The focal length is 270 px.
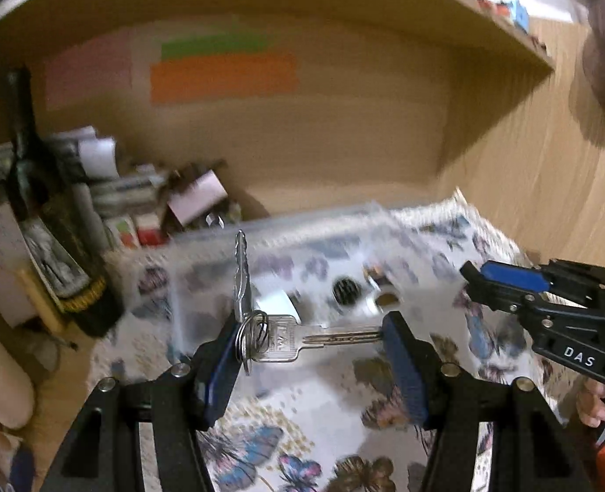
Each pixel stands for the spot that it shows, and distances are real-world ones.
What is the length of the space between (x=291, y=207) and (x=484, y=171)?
0.36 m

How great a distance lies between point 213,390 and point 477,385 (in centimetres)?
7.8

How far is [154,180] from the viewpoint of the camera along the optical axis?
0.26 metres

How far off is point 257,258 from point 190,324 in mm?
131

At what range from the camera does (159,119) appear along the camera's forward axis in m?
0.31

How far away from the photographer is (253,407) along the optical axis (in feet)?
0.64

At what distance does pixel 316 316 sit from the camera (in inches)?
11.17

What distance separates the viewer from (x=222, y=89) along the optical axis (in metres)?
0.32

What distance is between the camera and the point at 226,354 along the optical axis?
0.09 m

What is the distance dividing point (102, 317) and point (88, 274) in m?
0.06

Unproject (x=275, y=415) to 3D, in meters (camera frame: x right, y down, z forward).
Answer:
(-0.024, 0.141, 0.192)

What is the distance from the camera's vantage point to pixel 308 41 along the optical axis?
30.8 centimetres

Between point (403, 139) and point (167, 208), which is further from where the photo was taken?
point (403, 139)

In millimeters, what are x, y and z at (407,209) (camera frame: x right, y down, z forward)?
(193, -68, 468)

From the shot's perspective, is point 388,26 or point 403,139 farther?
point 403,139

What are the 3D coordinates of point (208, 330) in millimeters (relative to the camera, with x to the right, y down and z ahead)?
(-98, 86, 259)

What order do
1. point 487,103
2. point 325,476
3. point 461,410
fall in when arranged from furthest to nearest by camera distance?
1. point 487,103
2. point 325,476
3. point 461,410

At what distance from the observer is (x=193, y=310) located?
27.7 centimetres

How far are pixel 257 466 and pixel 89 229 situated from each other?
0.28 metres

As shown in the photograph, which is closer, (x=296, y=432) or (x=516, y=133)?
(x=296, y=432)

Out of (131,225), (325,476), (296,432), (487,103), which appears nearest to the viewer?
(325,476)

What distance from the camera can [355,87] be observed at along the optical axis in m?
0.37

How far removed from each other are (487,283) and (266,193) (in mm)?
355
